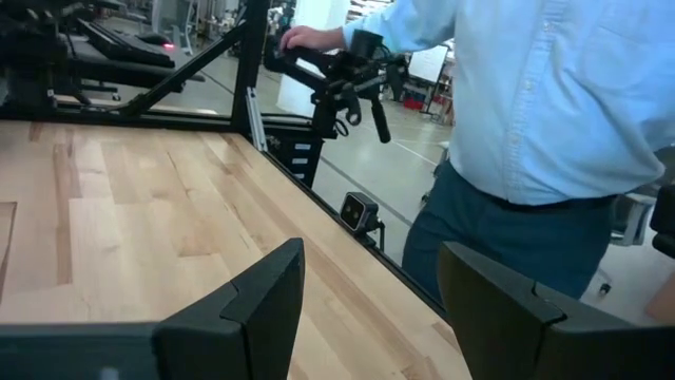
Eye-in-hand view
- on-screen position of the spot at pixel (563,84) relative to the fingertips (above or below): above
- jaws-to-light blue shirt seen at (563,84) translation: 11 inches right; 1 inch up; 14 inches forward
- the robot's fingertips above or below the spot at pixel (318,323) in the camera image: above
